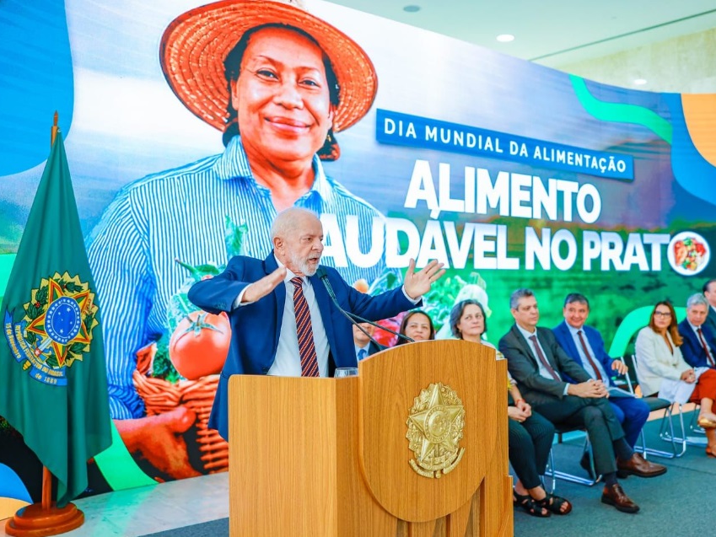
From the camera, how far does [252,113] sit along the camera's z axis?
4903 mm

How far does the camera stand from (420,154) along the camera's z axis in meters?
5.70

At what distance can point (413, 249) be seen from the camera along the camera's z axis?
564 cm

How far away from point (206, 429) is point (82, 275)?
4.49 ft

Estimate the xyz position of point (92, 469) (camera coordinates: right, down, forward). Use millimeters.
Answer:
(-1489, 1131, 4211)

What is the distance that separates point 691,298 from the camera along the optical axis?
560cm

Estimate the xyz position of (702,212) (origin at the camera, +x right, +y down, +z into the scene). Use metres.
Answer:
(3.56, -0.58, 7.50)

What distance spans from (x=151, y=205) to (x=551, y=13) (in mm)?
6805

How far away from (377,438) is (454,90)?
4606mm

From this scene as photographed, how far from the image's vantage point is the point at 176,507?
156 inches

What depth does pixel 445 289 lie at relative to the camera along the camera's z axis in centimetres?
574

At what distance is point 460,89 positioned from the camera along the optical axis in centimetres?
596

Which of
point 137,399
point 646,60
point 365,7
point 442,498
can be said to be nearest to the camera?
point 442,498

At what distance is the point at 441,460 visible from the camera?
1887 mm

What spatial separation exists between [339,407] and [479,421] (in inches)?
20.2

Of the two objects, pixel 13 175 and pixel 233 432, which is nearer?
pixel 233 432

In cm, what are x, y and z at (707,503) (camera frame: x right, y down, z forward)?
(187, 126, 390)

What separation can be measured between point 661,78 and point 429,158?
6819 mm

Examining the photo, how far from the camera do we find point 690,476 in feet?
14.8

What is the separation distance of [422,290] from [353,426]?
1131 millimetres

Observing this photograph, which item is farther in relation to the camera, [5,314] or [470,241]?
[470,241]

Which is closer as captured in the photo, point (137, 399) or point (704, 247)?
point (137, 399)

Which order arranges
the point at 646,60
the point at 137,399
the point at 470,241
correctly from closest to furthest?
the point at 137,399, the point at 470,241, the point at 646,60
